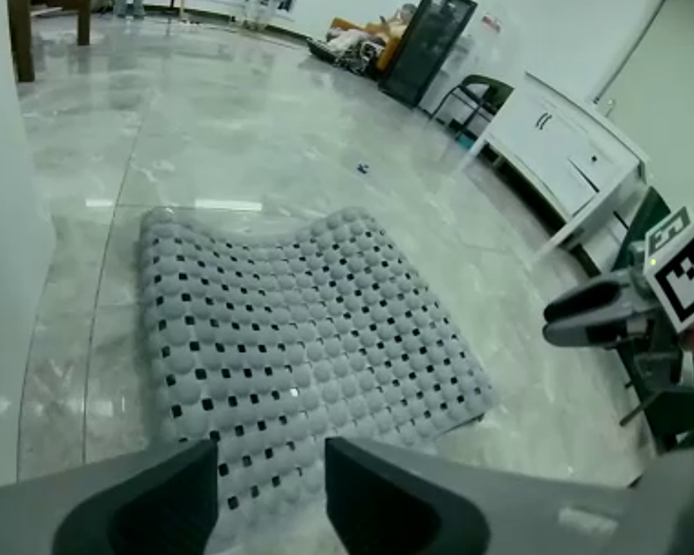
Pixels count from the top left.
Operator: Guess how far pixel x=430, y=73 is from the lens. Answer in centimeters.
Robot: 205.3
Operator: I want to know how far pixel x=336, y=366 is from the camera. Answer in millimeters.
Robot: 325
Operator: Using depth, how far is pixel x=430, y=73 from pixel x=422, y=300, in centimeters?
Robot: 244.3
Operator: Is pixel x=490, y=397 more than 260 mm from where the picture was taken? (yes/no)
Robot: Yes
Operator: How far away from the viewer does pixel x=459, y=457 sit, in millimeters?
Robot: 337
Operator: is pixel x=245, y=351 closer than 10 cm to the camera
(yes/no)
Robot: No
